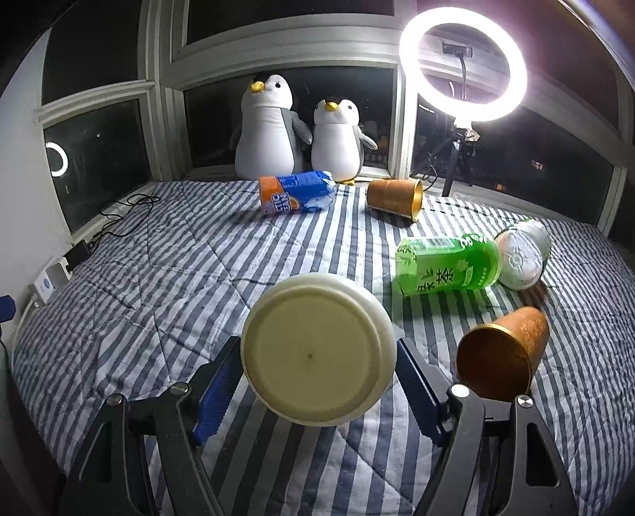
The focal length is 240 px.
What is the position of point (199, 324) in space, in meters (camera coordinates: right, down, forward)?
(-0.122, 0.050, 0.226)

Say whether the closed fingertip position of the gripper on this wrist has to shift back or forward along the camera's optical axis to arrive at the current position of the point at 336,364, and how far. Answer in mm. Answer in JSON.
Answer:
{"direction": "back", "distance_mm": 39}

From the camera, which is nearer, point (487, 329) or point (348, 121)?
point (487, 329)

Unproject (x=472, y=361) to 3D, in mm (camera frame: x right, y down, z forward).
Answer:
(133, 75, 174)

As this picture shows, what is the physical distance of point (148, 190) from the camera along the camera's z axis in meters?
0.606

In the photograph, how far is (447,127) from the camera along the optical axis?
1.496 feet

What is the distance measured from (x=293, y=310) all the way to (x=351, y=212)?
0.358 meters

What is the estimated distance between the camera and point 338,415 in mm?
90

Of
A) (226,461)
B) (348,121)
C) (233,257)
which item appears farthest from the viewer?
(348,121)

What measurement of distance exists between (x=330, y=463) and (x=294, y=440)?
0.030 meters

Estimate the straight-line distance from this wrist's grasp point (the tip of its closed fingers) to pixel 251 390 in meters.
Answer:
0.091

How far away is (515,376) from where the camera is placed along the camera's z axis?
15.2cm

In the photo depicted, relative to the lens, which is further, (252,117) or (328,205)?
(252,117)

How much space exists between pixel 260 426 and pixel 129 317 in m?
0.208

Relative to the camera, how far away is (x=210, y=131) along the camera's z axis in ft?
2.095

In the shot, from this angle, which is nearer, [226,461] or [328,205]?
[226,461]

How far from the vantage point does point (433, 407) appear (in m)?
0.067

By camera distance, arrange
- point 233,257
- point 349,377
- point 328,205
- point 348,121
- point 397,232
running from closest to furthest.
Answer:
point 349,377 → point 233,257 → point 397,232 → point 328,205 → point 348,121

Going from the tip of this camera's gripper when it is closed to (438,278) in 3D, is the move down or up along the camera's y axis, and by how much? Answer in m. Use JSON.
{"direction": "up", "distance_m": 0.033}

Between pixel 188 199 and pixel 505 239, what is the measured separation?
0.612 m

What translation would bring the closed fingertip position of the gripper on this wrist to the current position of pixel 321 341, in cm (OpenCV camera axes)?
(0.0, -1.1, -3.7)

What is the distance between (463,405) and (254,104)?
61.7cm

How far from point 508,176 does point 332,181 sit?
1.913 ft

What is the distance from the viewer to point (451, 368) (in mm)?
186

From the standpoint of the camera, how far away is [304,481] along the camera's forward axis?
0.120 metres

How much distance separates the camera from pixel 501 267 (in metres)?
0.229

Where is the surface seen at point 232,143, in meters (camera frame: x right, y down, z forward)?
(-0.230, -0.351, 0.555)
